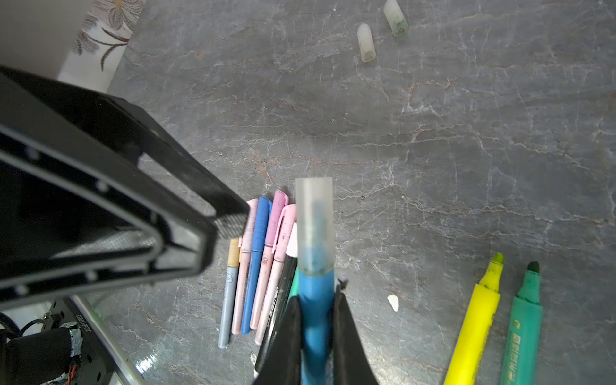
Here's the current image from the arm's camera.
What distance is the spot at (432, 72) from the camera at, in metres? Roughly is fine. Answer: 0.22 metres.
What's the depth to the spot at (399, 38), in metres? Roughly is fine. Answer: 0.24 metres.
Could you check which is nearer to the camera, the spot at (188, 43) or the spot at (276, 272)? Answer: The spot at (276, 272).
